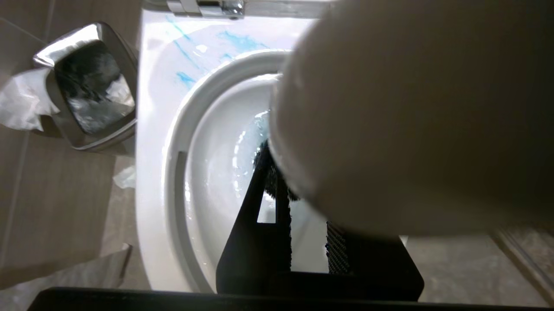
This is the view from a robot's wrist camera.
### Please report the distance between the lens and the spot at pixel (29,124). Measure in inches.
20.3 inches or so.

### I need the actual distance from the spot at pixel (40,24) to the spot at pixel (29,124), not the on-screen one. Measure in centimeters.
About 20.3 centimeters.

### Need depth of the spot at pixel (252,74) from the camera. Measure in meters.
The camera is 0.431 meters from the spot at pixel (252,74).

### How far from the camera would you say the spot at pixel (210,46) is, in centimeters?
It's roughly 38.3 centimeters from the lens.

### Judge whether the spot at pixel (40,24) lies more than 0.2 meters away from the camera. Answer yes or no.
Yes

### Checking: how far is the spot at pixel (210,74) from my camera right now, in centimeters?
Maybe 38.2 centimeters.

